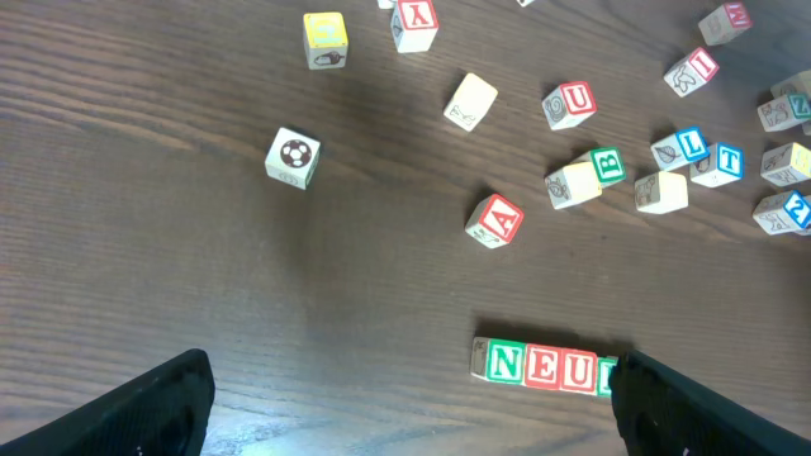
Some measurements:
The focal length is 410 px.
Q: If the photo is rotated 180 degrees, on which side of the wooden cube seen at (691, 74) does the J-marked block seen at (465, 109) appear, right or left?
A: right
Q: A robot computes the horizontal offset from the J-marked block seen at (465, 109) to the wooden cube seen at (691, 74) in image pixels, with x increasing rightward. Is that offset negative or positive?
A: positive
